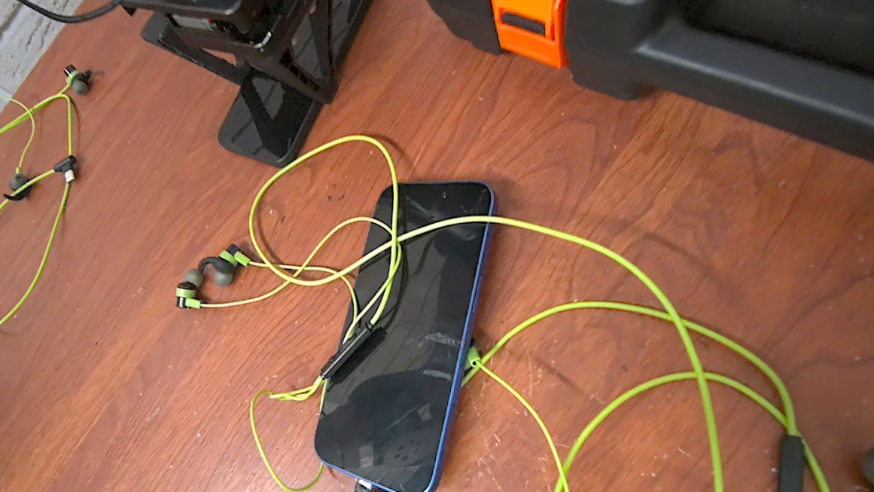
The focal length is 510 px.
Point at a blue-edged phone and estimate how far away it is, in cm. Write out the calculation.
Position in the image: (409, 347)
Opposite edges: (368, 485), (437, 182)
Apparent span = sqrt((437 - 368)^2 + (485 - 182)^2) = 311 px
True span: about 14.4 cm
Depth = focal length * true span / apparent span = 510 * 14.4 / 311 = 23.6 cm
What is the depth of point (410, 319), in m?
0.25
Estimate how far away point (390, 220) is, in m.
0.27
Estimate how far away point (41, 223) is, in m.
0.42
